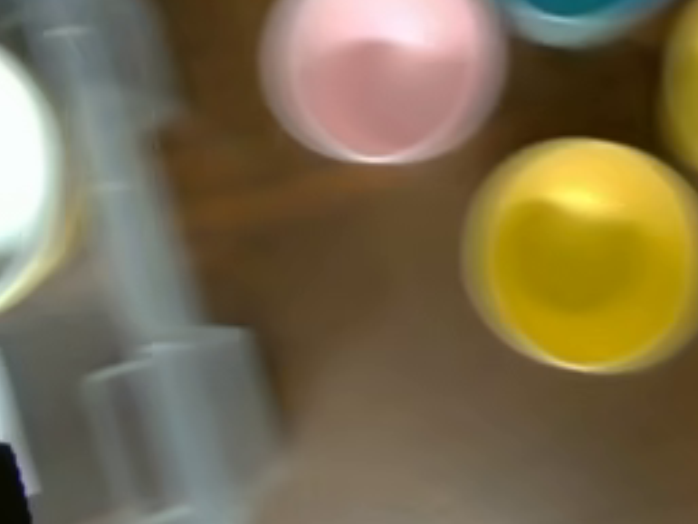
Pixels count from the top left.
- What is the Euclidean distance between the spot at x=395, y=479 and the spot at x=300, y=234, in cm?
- 11.4 cm.
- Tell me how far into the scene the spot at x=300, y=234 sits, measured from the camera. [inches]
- 15.6 in.
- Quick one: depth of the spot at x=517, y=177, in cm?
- 30.1 cm.
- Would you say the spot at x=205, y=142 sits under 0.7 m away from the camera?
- Yes.
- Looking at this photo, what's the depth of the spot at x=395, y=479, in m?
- 0.387 m.
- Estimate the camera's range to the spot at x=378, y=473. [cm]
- 38.8 cm.
